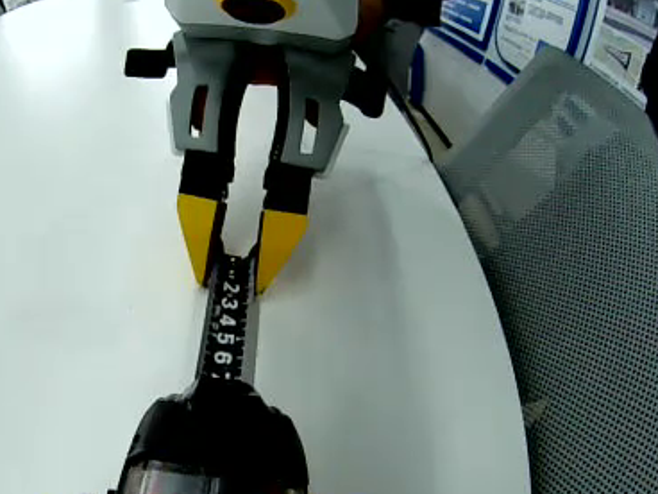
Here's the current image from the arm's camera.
Does the blade at <227, 324> lie beyond 30 cm of the camera? Return a boolean.
False

Is pixel <186, 40> at less than 8 cm from the camera? Return a boolean.
False

the depth at pixel <312, 97>? Measure in centimetres. Number only.
17.7

What's the depth to pixel <267, 213>? Measure in centimetres. Number only.
18.3

Which is nearer in depth, pixel <444, 101> or pixel <6, 224>?
pixel <6, 224>

In this picture, how far from the camera is pixel <362, 226>? Measure in centimetres. Number only.
27.6

